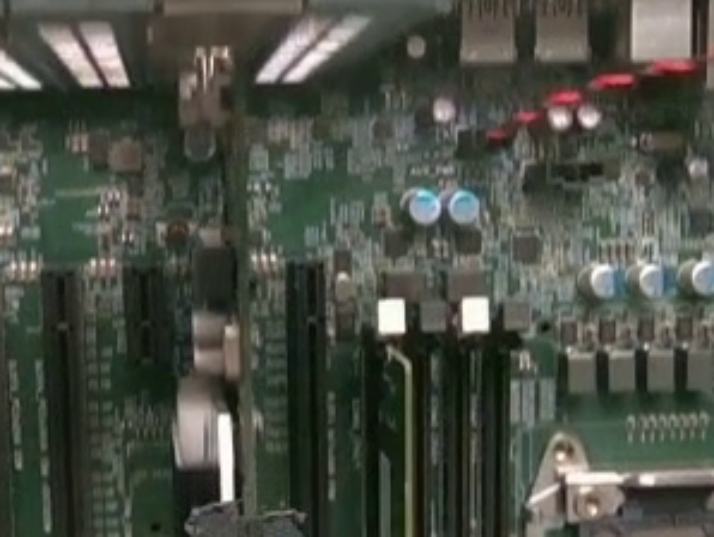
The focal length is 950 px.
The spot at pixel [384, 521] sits 247 mm from the camera.
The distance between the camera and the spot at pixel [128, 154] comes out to 230 mm.
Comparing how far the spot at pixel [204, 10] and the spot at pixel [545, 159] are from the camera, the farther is the spot at pixel [545, 159].
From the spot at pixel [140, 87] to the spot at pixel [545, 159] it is 104 mm.
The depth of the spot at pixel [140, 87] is 226 mm.
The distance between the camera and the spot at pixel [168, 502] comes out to 241 mm.
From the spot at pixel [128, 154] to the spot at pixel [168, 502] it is 90 mm.
